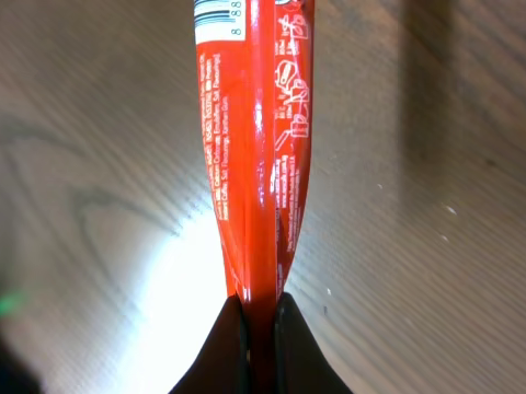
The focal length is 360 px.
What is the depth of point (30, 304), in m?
0.30
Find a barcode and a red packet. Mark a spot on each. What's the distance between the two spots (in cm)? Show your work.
Barcode: pixel (217, 31), depth ≈ 7.9 cm
Red packet: pixel (253, 33), depth ≈ 7.7 cm
Gap across the image ≈ 0.8 cm
Depth gap = 7.9 − 7.7 = 0.2 cm
Straight-line distance = √(gap across the image² + depth gap²) = √(0.8² + 0.2²) = 0.8 cm
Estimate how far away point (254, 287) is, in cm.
8.2
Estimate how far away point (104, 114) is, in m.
0.27
